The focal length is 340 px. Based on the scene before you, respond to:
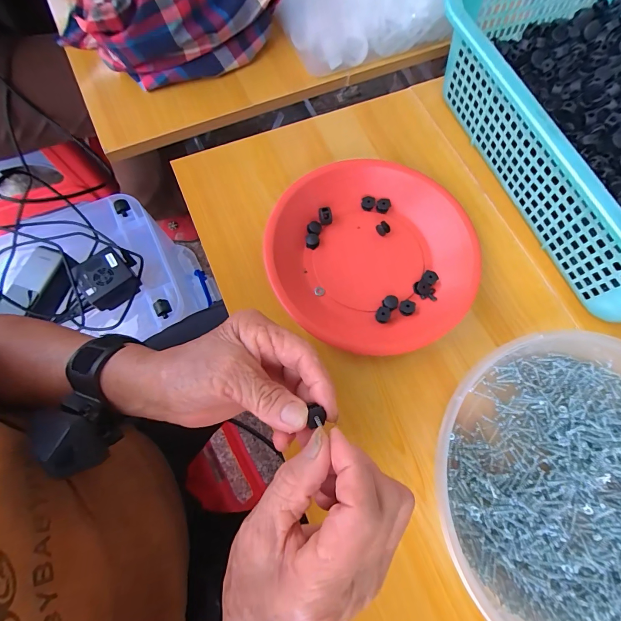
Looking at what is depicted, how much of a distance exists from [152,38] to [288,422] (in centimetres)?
39.0

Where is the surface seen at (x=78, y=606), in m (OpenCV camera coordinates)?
(-0.152, 0.193, 0.220)

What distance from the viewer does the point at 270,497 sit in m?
0.17

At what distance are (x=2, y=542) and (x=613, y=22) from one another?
71.7cm

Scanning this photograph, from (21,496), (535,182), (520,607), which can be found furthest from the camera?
(535,182)

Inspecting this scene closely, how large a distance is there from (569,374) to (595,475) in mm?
79

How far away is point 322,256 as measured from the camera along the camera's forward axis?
33.8 centimetres

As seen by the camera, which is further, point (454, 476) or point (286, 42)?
point (286, 42)

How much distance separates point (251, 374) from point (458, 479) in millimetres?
185

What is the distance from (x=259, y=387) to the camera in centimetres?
20.4

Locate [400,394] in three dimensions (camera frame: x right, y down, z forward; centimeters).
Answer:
(7.8, 7.3, 29.5)

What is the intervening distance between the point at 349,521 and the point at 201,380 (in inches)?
4.27

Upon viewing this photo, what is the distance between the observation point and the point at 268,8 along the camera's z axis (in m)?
0.38

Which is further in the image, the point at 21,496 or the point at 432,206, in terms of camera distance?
the point at 432,206

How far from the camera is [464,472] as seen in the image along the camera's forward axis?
0.27m

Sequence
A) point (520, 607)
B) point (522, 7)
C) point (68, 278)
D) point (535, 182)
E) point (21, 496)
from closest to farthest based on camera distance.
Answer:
point (21, 496) → point (520, 607) → point (535, 182) → point (522, 7) → point (68, 278)

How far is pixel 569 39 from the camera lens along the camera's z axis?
377 mm

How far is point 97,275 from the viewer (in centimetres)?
52.8

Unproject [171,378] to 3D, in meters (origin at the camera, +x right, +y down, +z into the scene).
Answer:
(-0.084, 0.041, 0.204)

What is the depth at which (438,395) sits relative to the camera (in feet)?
0.97

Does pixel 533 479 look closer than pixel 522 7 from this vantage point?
Yes

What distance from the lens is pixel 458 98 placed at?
1.208 ft

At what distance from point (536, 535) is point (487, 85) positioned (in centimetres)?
38.7
